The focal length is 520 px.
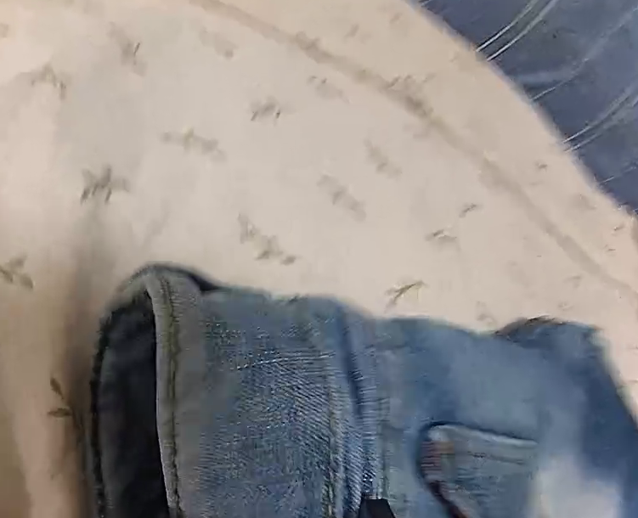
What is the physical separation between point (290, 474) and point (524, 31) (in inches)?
15.55

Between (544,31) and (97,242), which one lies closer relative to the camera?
(97,242)

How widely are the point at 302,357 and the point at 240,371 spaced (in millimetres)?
16

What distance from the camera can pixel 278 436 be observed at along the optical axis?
0.109 m

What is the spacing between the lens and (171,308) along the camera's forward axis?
0.112 metres

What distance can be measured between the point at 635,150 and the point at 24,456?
0.549 meters

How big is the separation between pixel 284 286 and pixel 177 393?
115mm

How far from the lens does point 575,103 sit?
42.1 cm

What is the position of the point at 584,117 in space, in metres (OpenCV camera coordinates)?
(0.243, -0.140, 0.432)

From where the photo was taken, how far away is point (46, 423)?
0.451 feet

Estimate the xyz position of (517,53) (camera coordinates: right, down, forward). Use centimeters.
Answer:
(16.2, -17.3, 38.7)

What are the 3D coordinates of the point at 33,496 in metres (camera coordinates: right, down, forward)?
(-0.083, 0.066, 0.126)

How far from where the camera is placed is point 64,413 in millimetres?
142

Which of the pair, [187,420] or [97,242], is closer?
[187,420]

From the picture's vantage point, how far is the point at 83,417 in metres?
0.145

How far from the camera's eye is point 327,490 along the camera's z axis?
4.30 inches

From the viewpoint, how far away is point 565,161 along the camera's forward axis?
462 mm

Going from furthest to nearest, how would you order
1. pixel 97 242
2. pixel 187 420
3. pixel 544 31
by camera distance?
pixel 544 31
pixel 97 242
pixel 187 420

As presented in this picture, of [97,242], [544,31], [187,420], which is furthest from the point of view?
[544,31]

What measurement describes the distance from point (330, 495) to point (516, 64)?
39.2 centimetres

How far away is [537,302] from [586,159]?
0.209 meters

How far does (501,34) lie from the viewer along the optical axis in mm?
375

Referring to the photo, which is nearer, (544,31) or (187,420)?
(187,420)
